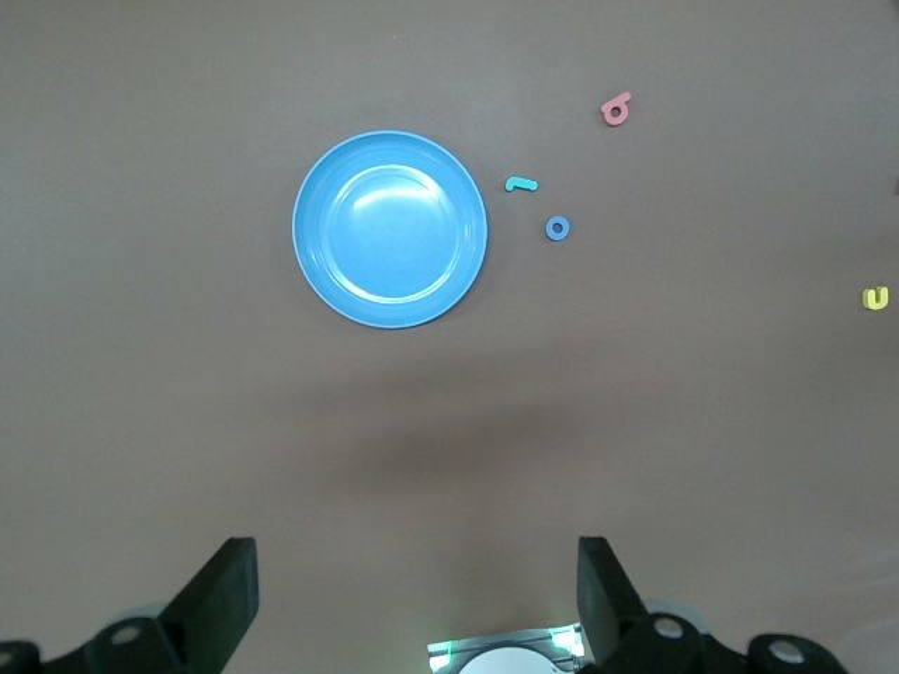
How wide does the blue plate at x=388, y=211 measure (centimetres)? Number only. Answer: 19.6
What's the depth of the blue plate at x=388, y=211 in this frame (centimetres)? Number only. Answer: 56.6
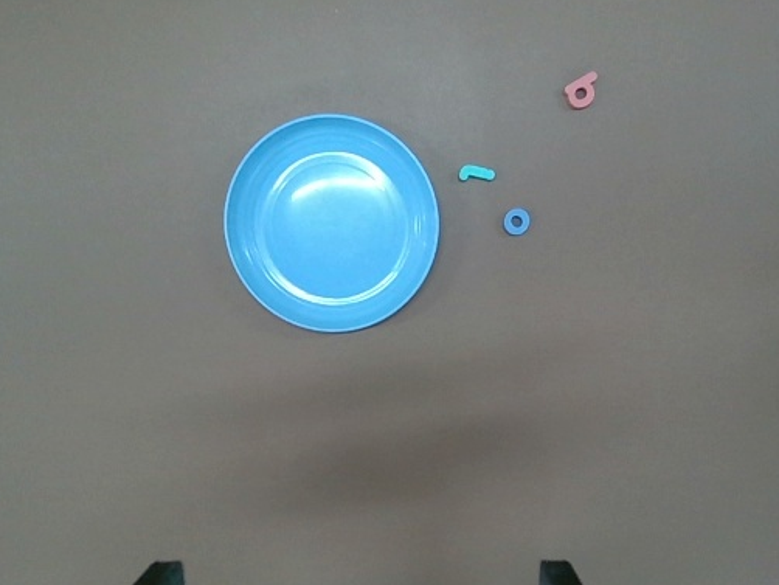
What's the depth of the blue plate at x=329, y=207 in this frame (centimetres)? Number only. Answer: 56.8
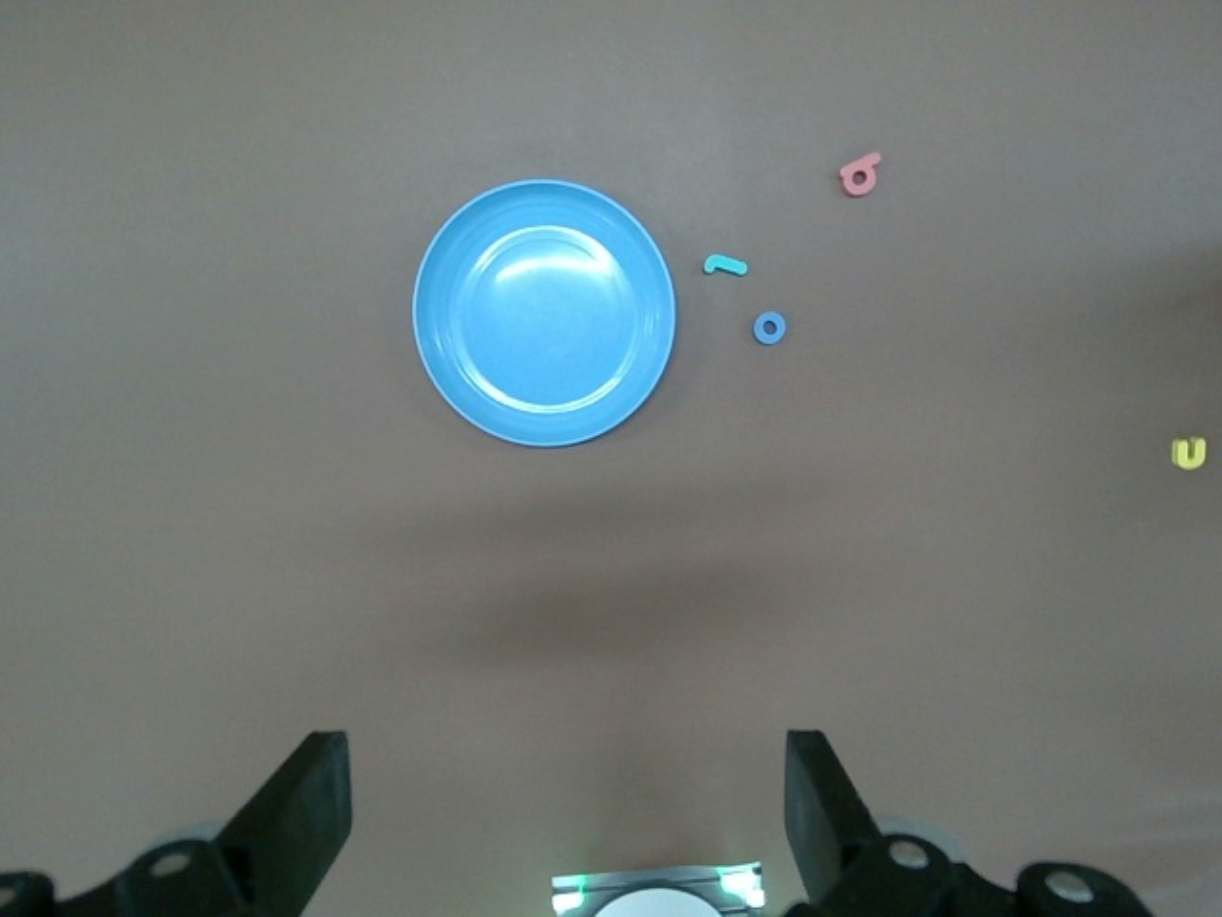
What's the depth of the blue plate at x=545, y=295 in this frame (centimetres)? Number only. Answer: 57.2
